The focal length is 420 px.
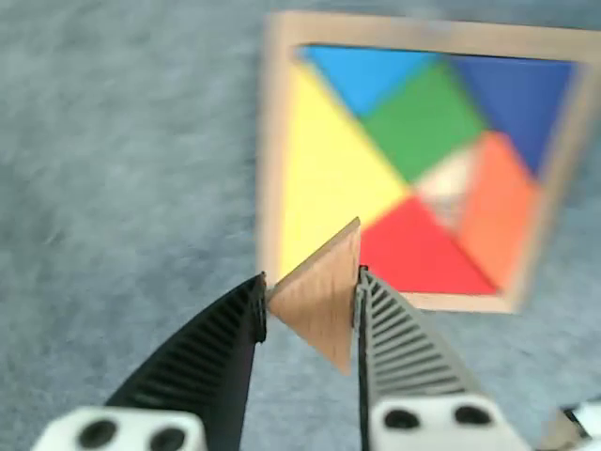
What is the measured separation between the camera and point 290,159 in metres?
0.17

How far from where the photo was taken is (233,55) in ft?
0.52

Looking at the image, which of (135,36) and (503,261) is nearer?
(135,36)

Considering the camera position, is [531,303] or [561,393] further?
[561,393]

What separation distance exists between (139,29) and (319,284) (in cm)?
11.3

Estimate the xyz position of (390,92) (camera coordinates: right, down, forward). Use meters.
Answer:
(0.033, -0.048, 0.154)

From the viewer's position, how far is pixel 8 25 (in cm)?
15.4

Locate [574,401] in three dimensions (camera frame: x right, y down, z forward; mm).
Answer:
(151, 97, 233)

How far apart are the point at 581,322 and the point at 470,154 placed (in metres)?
0.11

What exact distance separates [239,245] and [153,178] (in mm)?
47

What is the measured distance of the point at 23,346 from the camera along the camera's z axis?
22.0 cm

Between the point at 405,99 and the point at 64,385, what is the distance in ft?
0.74

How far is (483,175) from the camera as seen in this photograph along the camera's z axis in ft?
0.55

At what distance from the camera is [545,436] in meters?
0.24

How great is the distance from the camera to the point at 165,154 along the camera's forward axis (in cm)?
17.4

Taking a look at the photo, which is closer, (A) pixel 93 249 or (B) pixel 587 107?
(B) pixel 587 107

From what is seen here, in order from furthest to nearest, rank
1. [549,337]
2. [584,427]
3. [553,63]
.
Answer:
[584,427]
[549,337]
[553,63]

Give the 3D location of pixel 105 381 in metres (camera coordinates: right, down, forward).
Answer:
(-0.105, 0.084, 0.230)

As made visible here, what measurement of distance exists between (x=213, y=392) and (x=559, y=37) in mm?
158

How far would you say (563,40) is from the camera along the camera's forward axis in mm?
147

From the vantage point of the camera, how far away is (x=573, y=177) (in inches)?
6.97

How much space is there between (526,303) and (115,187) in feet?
0.65

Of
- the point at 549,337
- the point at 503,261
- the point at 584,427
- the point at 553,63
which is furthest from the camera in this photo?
the point at 584,427
